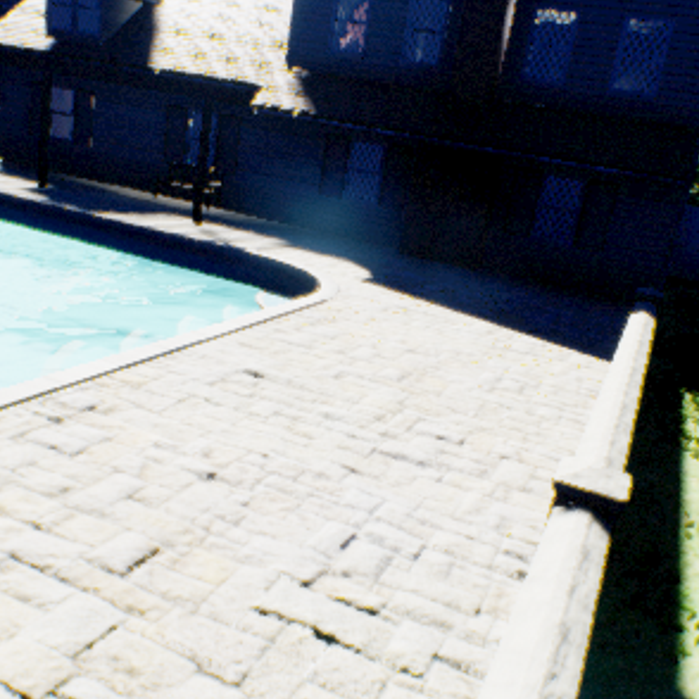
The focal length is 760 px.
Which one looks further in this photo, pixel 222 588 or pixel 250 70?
pixel 250 70

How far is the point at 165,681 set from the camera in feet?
12.8

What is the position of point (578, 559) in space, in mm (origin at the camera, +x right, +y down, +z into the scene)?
(1234, 1131, 4068)

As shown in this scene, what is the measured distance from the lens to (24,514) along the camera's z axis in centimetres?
517

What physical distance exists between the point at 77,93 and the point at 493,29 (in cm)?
1259

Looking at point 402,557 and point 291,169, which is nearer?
point 402,557

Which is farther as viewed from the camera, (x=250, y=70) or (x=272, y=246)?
(x=250, y=70)

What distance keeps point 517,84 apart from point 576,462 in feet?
48.5

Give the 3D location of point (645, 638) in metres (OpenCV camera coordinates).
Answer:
(1.97, 1.92, 5.02)

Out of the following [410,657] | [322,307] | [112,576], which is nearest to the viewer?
[410,657]

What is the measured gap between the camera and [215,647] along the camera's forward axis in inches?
165

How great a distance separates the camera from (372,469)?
671 centimetres

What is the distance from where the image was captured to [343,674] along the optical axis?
164 inches

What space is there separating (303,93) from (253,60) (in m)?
2.68

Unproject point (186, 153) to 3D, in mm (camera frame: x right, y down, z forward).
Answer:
(-4618, -5569, 21689)

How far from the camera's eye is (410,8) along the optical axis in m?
18.3

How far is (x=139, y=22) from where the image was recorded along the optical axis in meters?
22.9

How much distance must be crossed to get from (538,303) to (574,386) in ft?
18.7

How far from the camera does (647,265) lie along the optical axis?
685 inches

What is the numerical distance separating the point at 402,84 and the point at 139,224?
736 centimetres

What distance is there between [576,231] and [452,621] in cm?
1462

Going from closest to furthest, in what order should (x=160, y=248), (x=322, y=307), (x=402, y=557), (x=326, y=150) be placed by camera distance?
1. (x=402, y=557)
2. (x=322, y=307)
3. (x=160, y=248)
4. (x=326, y=150)

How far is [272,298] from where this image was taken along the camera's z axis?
48.8 feet
